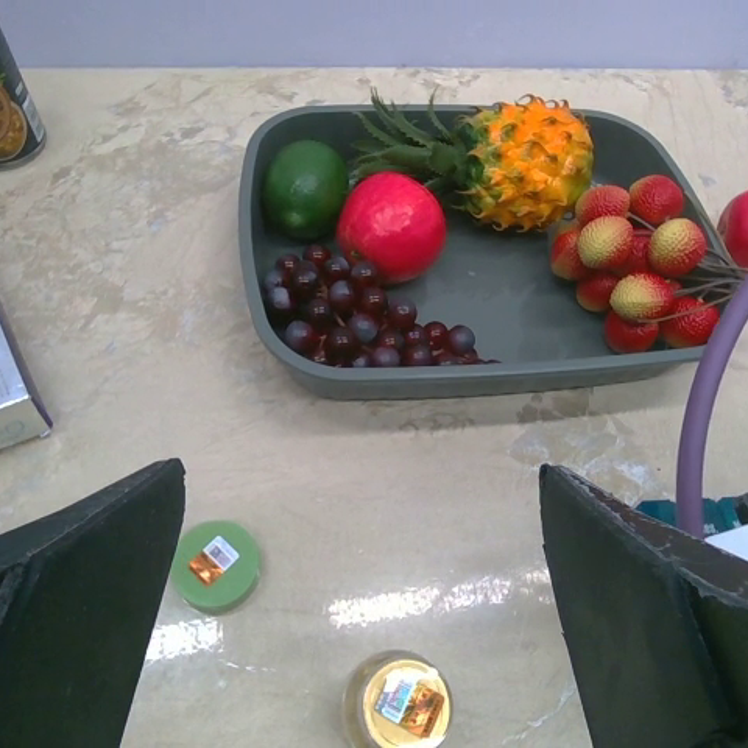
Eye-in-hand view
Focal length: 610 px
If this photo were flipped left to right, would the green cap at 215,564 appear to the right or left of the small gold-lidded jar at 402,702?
Right.
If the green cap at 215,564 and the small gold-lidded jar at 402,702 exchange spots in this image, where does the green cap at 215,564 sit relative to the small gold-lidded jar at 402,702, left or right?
Right.
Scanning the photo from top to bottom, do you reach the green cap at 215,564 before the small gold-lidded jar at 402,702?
Yes.
